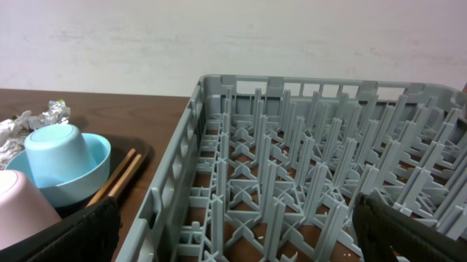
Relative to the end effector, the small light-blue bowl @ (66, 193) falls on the left.
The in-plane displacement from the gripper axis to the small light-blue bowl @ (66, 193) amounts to 8 in left and 4 in down.
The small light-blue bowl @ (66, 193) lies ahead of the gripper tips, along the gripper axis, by 6 in.
